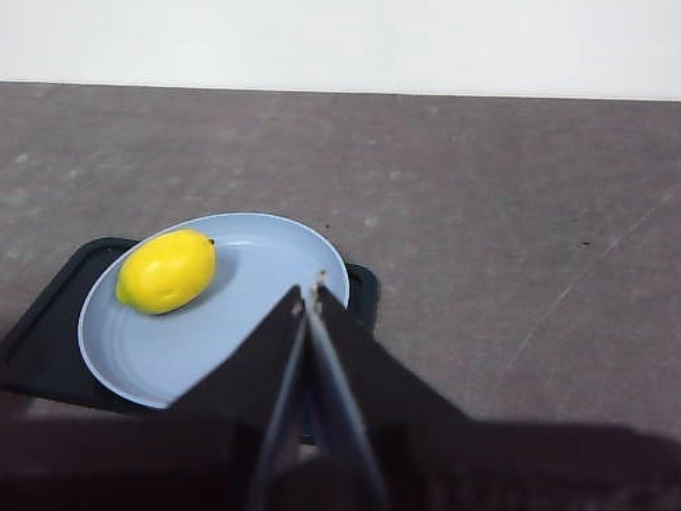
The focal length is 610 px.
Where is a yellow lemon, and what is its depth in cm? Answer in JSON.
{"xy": [166, 271], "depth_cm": 44.9}
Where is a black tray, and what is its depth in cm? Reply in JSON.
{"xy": [46, 328], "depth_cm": 47.5}
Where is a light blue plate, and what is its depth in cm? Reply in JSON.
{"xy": [257, 265], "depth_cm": 51.0}
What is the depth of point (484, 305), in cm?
47.8
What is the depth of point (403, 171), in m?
0.64
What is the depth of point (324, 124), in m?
0.73
